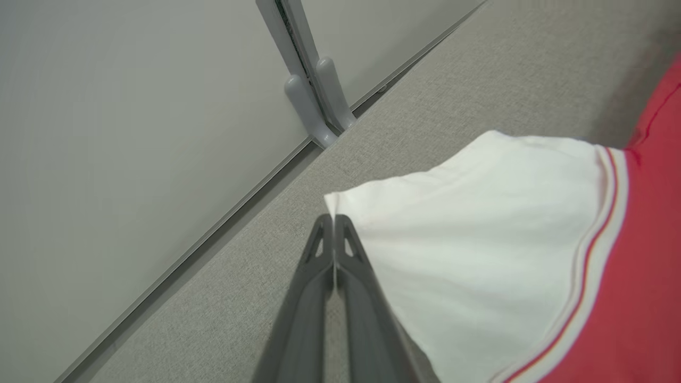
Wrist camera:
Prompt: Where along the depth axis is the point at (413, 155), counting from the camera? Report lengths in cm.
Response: ~23.7 centimeters.

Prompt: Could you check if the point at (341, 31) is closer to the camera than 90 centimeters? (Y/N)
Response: Y.

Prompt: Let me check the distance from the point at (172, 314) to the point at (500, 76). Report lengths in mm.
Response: ~392 millimeters.

